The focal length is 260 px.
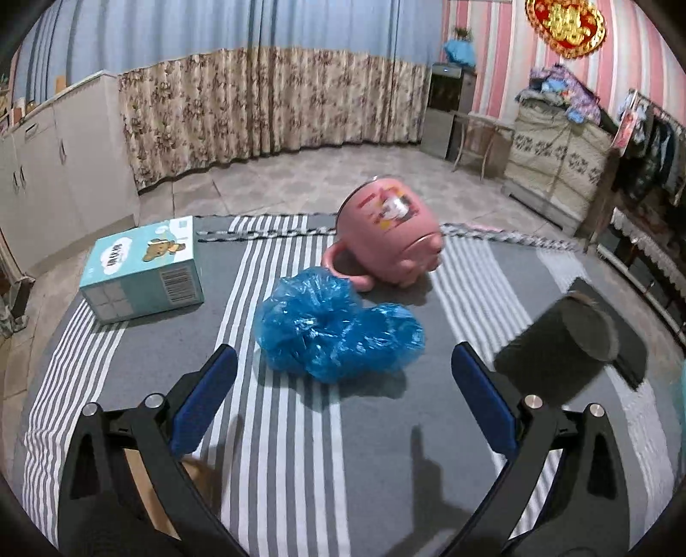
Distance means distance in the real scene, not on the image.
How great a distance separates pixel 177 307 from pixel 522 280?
0.331 m

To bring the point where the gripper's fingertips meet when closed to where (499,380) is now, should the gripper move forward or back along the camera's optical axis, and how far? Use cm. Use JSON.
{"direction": "back", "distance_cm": 5.6}

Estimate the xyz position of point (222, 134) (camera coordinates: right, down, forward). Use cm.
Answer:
(-91.3, -104.3, 166.1)

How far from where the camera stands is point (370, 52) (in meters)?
1.773

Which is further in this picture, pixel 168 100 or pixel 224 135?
pixel 224 135

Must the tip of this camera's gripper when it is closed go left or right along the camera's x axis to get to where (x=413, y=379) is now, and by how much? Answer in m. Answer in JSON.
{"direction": "right", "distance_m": 0.046}

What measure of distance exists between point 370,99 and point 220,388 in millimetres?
2652

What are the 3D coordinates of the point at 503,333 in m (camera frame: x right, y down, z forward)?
(0.132, 0.051, 0.186)

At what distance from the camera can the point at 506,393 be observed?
68mm

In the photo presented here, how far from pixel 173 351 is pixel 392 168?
80.95 inches

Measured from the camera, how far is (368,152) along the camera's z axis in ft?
7.473

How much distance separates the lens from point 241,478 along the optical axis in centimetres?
10.0

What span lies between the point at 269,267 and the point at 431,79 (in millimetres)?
2856

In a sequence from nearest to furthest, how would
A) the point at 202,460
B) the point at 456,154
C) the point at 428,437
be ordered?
the point at 202,460 < the point at 428,437 < the point at 456,154

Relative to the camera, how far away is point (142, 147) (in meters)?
1.306

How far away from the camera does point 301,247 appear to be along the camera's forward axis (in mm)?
254

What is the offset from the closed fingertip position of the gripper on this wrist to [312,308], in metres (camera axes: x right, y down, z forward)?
(-0.016, -0.016, 0.010)

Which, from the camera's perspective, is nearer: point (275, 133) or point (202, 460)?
point (202, 460)

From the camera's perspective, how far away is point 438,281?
231mm

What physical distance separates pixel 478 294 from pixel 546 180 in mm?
1967

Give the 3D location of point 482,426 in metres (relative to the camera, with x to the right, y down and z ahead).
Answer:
(0.049, 0.054, 0.072)

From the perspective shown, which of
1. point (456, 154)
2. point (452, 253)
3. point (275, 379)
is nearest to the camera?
point (275, 379)

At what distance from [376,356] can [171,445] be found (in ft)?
0.347

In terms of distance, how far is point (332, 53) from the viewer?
165.9cm

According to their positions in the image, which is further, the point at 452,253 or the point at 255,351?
the point at 452,253

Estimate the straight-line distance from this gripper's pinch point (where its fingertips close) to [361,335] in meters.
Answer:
0.012

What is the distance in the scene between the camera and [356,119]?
7.219ft
